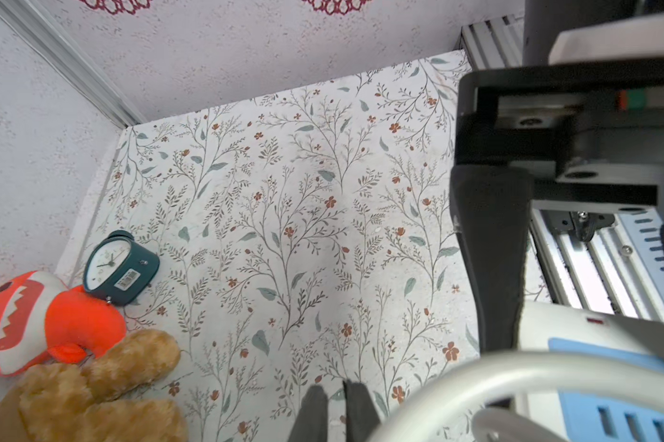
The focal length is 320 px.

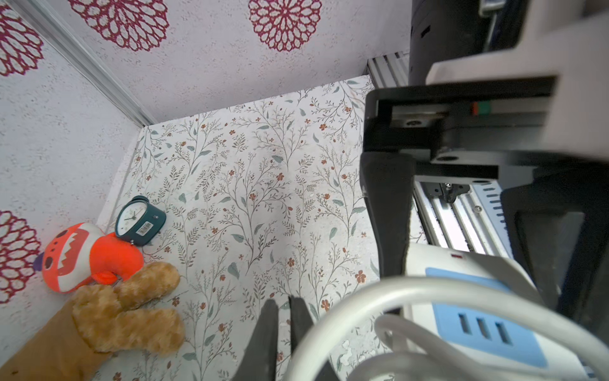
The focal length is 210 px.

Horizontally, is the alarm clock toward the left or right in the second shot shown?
Left
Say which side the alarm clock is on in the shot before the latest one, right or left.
Left
